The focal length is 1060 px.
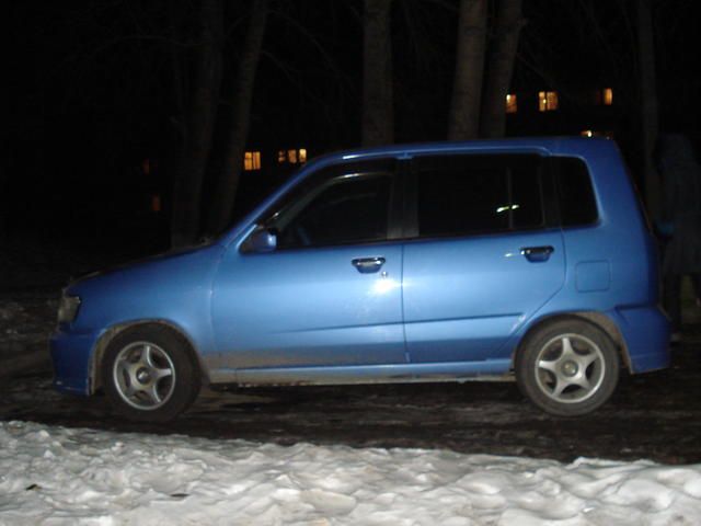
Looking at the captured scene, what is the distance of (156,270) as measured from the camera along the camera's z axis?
752 cm

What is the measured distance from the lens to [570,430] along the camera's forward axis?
22.6 feet

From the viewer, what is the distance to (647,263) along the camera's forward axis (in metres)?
7.21

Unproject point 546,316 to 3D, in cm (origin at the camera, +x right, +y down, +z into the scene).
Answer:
(133, 36, 719)

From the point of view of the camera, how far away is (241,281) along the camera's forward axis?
7352 millimetres

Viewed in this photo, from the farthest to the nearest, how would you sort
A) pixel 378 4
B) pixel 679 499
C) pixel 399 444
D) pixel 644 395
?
pixel 378 4
pixel 644 395
pixel 399 444
pixel 679 499

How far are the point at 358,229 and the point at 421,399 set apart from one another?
154 cm

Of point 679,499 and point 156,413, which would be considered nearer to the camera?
point 679,499

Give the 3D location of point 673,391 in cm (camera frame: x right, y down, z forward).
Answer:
(241, 96, 792)

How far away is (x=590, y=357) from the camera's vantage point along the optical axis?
7.22 meters

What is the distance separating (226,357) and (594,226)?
2696 mm

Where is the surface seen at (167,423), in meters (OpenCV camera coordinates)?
(-1.30, 1.14, 7.54)

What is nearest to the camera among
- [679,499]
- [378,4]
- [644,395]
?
[679,499]

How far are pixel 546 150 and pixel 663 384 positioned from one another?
2.19m

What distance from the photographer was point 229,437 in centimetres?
698

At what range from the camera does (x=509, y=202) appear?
733cm

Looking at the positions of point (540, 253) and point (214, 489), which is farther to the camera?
point (540, 253)

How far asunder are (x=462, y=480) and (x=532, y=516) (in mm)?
620

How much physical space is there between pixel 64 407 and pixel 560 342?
3.89 m

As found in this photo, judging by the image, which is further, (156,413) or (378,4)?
(378,4)

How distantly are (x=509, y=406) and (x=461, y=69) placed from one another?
21.5ft

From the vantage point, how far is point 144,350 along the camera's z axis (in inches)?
298

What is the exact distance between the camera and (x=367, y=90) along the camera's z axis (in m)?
14.5
